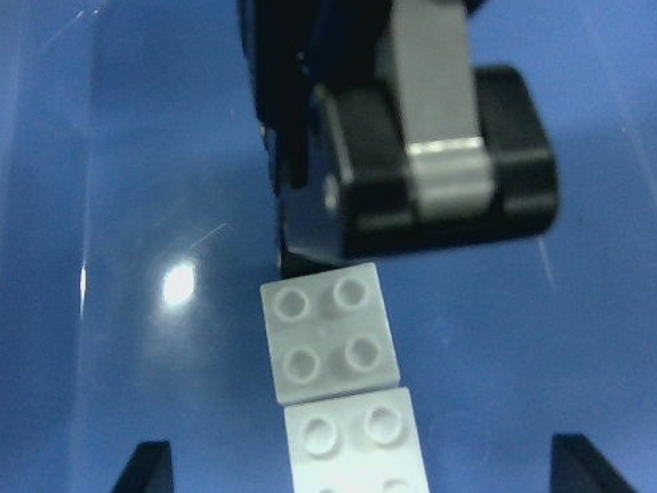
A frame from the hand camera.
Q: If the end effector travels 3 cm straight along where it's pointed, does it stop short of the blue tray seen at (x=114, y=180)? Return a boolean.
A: true
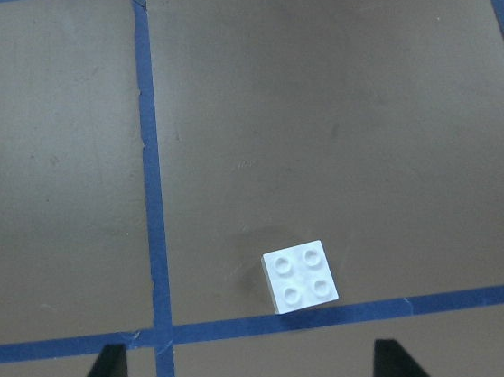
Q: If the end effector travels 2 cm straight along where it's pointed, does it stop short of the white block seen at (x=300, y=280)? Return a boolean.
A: true
